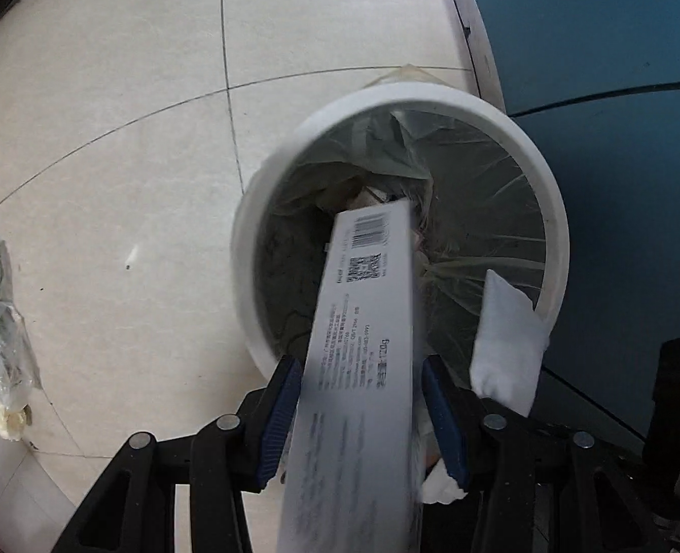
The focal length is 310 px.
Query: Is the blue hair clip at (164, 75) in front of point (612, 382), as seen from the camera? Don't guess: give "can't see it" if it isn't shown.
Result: can't see it
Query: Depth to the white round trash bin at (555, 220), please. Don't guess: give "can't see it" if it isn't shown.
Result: 192 mm
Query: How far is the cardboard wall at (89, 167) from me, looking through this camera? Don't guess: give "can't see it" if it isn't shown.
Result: can't see it
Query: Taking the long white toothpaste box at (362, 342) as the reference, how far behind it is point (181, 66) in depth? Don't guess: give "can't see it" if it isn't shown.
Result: 223 mm
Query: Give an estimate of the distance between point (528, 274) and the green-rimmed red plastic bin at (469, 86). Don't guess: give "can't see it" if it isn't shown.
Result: can't see it
